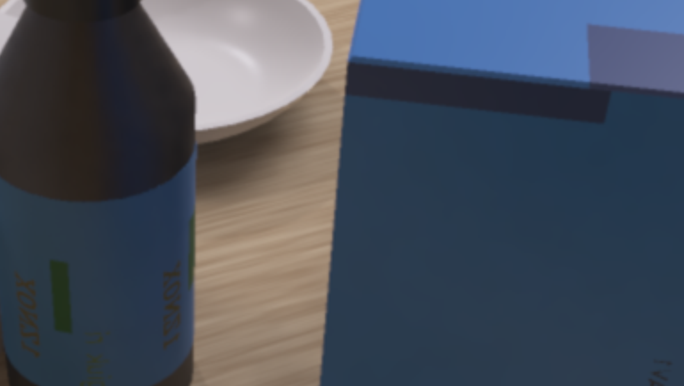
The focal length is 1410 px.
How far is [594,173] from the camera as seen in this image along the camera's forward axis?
25.1 cm

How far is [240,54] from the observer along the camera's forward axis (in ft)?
1.868

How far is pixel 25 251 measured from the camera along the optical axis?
365 millimetres

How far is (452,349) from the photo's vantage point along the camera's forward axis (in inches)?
10.94

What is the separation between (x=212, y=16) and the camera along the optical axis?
0.583 metres

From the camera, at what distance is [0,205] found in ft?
1.191

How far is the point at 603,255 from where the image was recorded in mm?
261
